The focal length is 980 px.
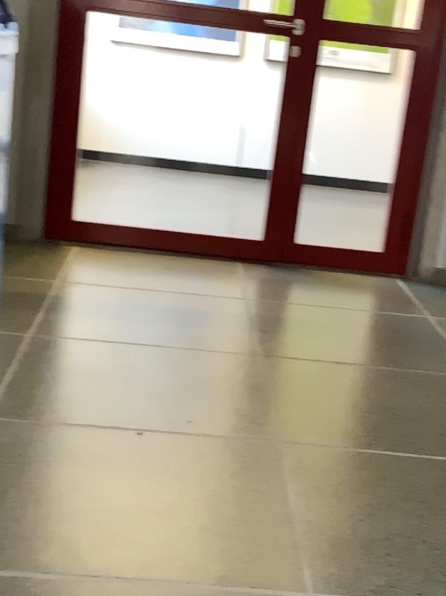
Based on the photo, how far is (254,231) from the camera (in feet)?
14.8

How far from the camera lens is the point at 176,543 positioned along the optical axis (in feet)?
6.39

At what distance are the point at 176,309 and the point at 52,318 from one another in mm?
477

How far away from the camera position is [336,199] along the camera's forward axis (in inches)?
191

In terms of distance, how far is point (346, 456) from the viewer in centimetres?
245

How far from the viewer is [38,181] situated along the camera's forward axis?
4.26 metres

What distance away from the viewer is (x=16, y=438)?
233 centimetres

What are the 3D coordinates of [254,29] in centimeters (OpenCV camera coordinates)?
(14, -115, 417)

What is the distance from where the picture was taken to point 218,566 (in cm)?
188

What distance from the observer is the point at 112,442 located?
93.3 inches

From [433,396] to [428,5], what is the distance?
2.01m

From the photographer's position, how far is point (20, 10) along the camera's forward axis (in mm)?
4061

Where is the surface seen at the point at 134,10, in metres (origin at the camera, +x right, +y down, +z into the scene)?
(-0.38, -1.24, 4.20)

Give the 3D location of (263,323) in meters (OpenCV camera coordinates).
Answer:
(0.14, 0.09, 3.47)
